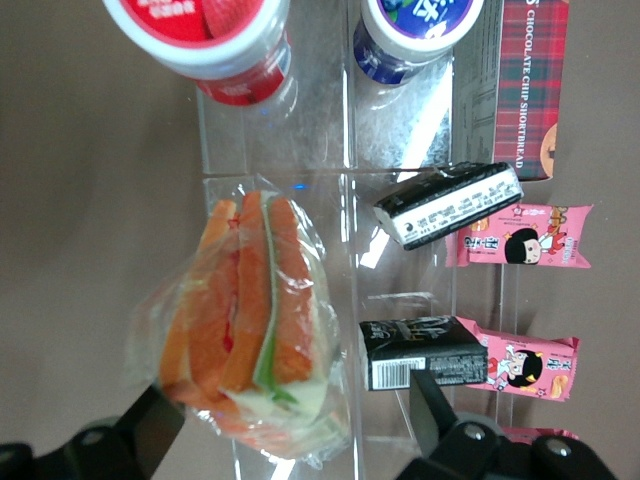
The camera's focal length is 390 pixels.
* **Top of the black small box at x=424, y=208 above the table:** 0.14m
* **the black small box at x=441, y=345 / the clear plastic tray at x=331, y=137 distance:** 0.19m
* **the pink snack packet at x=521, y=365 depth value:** 0.32m
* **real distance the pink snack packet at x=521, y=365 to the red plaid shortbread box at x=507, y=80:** 0.22m
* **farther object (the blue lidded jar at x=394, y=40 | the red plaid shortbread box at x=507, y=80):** the red plaid shortbread box
